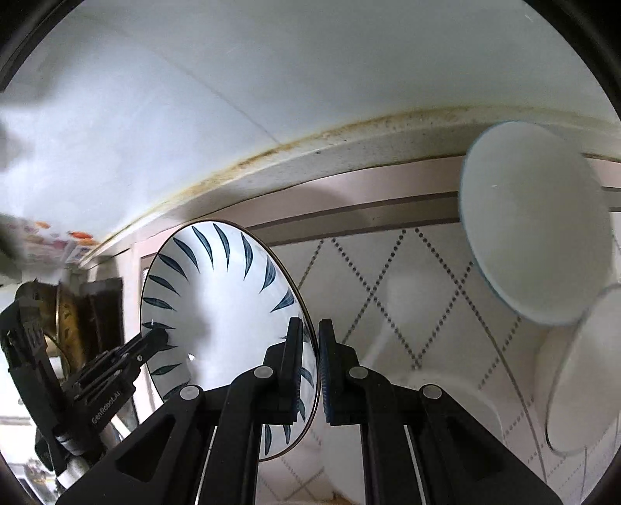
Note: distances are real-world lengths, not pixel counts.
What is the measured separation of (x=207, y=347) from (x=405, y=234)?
181mm

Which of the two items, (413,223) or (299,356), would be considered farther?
(413,223)

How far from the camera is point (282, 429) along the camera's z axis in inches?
5.45

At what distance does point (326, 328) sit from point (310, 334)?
13 millimetres

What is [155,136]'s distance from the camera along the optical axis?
0.405 feet

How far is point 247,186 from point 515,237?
222 millimetres

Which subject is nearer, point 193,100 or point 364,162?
point 193,100

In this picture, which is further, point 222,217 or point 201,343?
point 222,217

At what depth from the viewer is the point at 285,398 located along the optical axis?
7.0cm

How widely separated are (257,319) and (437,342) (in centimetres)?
13.0

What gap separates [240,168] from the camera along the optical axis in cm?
18.2

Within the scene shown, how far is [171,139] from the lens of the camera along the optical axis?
131mm

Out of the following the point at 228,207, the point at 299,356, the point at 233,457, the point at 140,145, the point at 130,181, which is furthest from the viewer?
the point at 228,207

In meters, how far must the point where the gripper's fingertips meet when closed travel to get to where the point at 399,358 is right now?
0.080

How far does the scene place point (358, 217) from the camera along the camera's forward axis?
0.184 meters

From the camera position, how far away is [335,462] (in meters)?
0.161

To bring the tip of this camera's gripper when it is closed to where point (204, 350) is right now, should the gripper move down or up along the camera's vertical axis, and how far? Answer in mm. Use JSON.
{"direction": "down", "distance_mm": 37}

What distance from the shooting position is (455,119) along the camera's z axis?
0.110 meters

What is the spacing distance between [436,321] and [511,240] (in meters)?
0.083

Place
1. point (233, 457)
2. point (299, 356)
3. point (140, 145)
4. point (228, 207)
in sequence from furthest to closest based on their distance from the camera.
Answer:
point (228, 207) > point (140, 145) > point (299, 356) > point (233, 457)

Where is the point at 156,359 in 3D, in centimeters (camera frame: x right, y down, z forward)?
(-14.0, 8.8, 17.5)

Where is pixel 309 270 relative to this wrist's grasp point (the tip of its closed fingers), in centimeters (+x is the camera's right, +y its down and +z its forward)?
(-0.1, -3.1, 7.2)

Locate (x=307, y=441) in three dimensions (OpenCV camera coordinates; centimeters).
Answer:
(-0.2, 16.2, 17.5)

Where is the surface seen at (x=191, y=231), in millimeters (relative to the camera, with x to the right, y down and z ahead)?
(-86, -23, 159)

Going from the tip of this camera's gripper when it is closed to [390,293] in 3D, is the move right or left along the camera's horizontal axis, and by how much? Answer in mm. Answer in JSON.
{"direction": "right", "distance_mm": 59}

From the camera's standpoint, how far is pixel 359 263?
0.599 ft

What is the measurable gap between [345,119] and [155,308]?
21.2 centimetres
